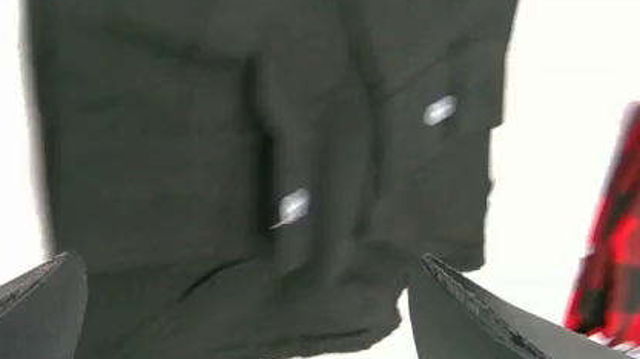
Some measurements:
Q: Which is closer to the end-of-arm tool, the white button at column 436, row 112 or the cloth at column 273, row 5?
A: the cloth
